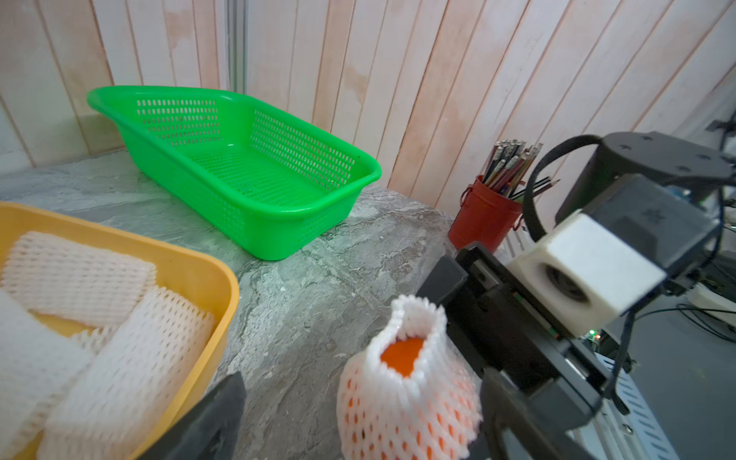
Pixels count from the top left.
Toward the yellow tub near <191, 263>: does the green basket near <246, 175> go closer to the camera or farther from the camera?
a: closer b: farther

a

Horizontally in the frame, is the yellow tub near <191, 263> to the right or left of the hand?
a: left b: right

a

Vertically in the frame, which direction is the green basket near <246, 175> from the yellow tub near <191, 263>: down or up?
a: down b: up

b

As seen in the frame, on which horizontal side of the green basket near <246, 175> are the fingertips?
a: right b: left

a

